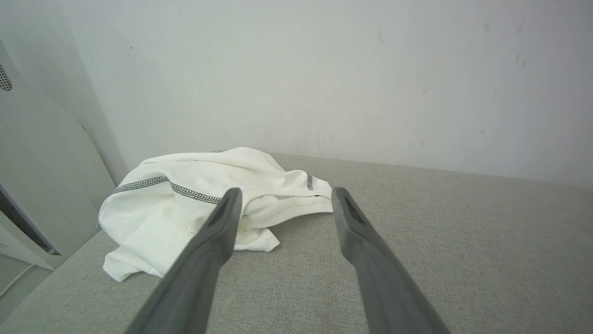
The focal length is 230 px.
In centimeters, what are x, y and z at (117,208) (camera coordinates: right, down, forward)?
(-20.4, 5.6, 26.2)

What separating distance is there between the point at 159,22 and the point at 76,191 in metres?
0.624

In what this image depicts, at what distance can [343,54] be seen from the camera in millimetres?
527

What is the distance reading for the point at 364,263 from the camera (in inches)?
2.74

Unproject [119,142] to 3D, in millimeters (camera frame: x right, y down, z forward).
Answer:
(-640, -70, 830)

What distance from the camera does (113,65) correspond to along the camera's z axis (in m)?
0.668

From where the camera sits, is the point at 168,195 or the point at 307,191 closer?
the point at 168,195

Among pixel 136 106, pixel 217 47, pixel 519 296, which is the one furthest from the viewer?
pixel 136 106

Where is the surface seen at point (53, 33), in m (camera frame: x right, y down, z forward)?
(-0.727, -0.388, 0.651)

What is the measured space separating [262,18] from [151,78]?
1.255ft

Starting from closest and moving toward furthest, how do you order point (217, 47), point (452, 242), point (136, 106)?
point (452, 242)
point (217, 47)
point (136, 106)

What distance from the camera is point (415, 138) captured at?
0.587 meters

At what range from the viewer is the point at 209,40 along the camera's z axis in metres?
0.576

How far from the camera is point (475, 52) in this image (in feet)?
1.534

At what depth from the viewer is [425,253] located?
0.835ft

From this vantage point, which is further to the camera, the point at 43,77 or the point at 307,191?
the point at 43,77

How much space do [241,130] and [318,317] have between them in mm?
569

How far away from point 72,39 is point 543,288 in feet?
3.690

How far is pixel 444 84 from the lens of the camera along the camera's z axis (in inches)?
20.11

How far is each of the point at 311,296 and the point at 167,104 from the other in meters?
0.696

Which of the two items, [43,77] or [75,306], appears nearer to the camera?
[75,306]

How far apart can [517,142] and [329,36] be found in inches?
20.47

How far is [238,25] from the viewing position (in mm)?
544
